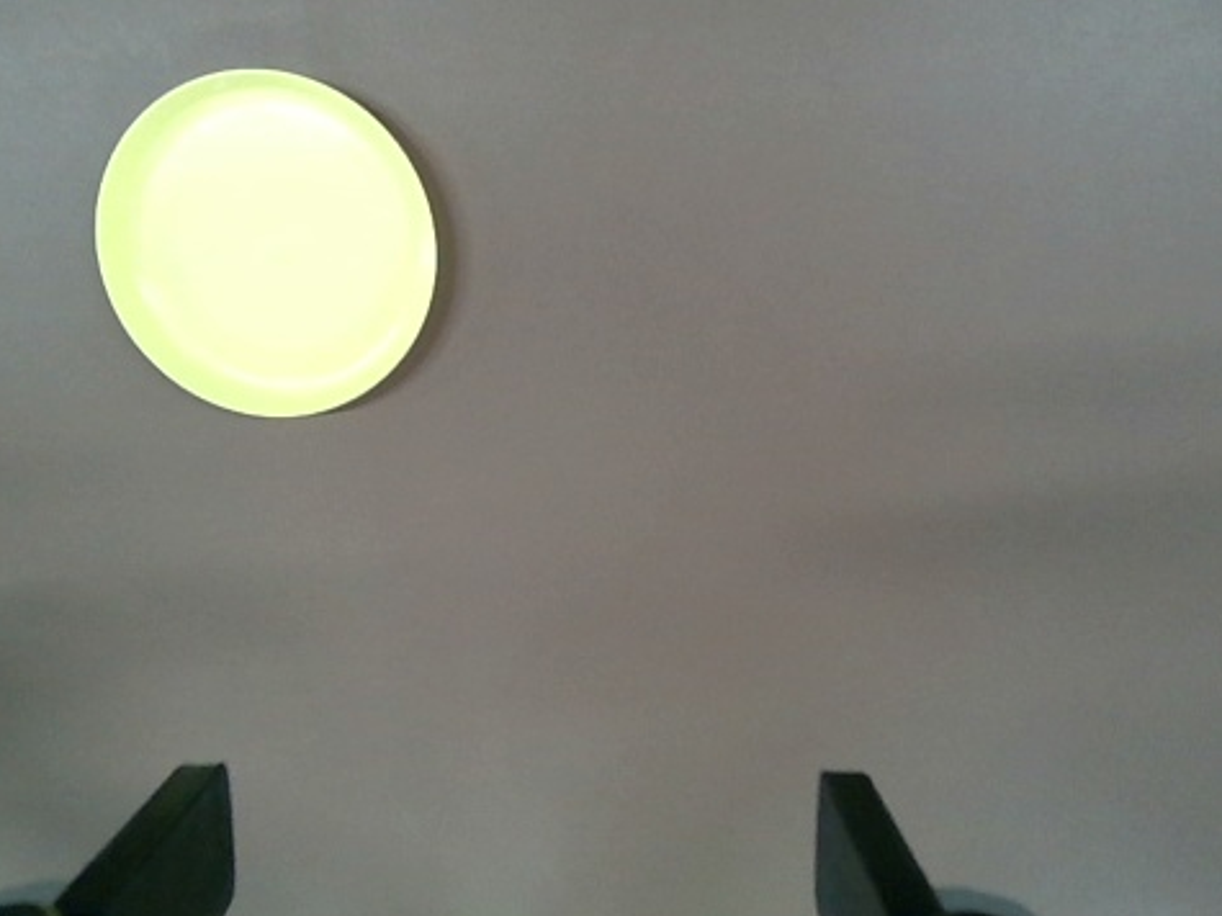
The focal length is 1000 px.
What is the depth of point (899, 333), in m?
0.554
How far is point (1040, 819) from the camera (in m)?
0.632
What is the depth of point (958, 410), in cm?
56.5
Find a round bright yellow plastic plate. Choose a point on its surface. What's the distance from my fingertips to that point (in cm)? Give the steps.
Where the fingertips would meet: at (535, 796), depth ≈ 16.4 cm
Round bright yellow plastic plate: at (266, 222), depth ≈ 54.1 cm
Ahead = object depth − fingertip depth = 54.1 − 16.4 = 37.7 cm
Right of the fingertips ≈ -17.1 cm
Down from the fingertips ≈ -17.5 cm
Distance = √(ahead² + right² + down²) = √(37.7² + (-17.1)² + (-17.5)²) = 44.9 cm
